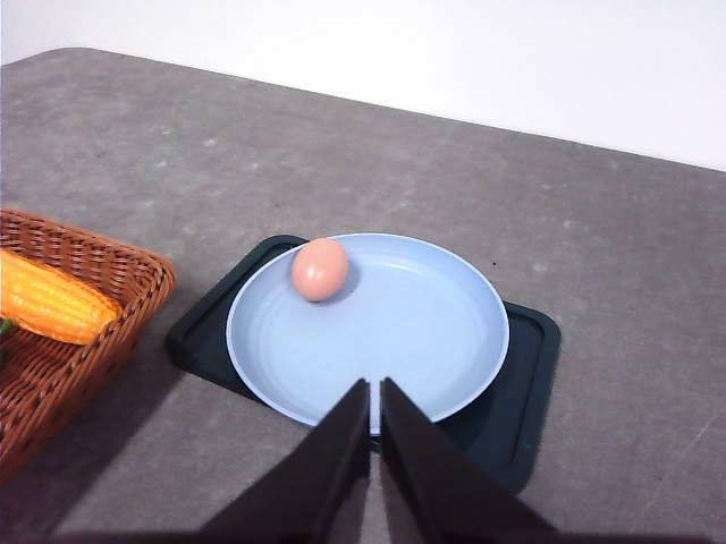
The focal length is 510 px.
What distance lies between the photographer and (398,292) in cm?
42.1

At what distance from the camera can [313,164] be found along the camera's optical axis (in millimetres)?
601

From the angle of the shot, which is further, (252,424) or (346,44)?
(346,44)

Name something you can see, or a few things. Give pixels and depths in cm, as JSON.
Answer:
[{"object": "egg", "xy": [320, 268], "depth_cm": 39.2}, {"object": "plate", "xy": [432, 340], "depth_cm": 38.3}]

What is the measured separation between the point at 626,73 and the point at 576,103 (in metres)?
0.064

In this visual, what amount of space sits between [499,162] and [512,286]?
0.229m

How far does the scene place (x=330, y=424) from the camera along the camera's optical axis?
0.098 metres

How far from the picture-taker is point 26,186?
54.1 cm

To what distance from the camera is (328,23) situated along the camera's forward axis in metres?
0.708

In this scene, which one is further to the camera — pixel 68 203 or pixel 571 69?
pixel 571 69

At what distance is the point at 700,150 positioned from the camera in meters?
0.632

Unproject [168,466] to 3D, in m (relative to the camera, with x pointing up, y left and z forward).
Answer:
(-0.118, 0.123, 0.310)

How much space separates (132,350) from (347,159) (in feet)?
1.131

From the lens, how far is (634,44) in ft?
1.945

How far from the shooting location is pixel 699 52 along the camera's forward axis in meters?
0.573

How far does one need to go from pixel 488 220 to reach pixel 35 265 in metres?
0.396

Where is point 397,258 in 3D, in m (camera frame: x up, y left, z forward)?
(0.010, -0.021, 0.442)
